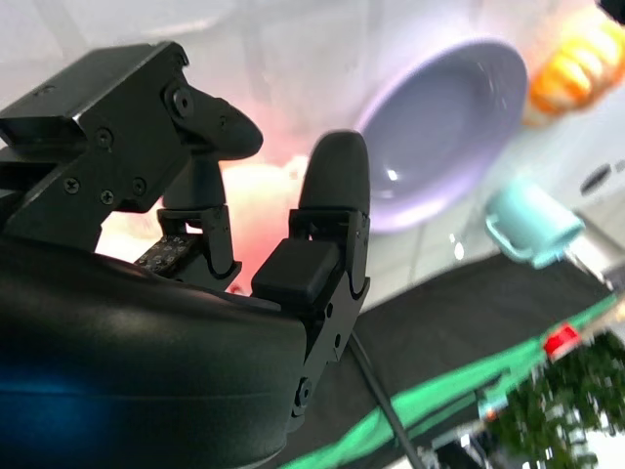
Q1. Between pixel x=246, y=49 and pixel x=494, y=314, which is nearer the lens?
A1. Pixel x=246, y=49

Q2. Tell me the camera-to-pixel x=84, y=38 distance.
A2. About 7.4 inches

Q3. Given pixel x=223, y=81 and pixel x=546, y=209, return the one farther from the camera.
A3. Pixel x=546, y=209

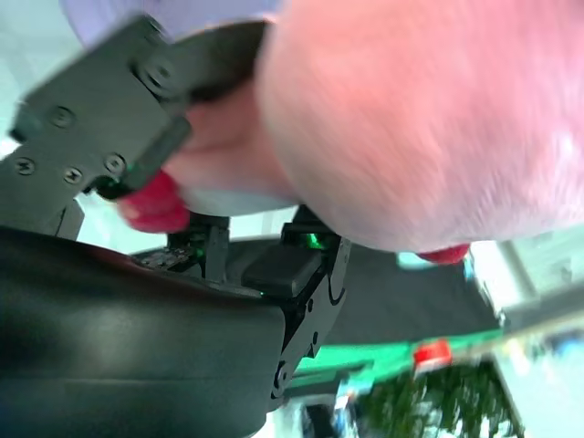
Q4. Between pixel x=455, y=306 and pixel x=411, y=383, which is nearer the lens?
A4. Pixel x=455, y=306

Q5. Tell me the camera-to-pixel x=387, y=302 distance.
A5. About 32.4 inches

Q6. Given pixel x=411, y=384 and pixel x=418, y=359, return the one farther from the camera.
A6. Pixel x=411, y=384

